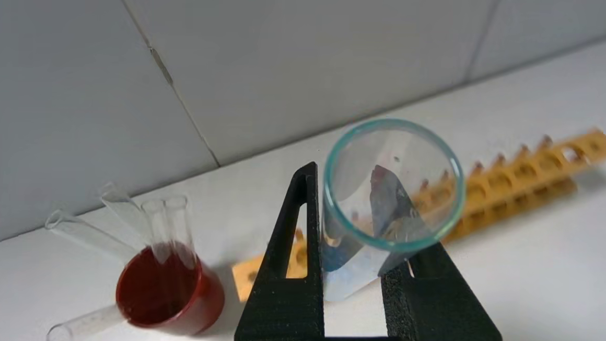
gripper opening for the dark red cup (m):
0.074
the dark red cup major axis length (m):
0.109
the dark red cup camera range (m):
0.366
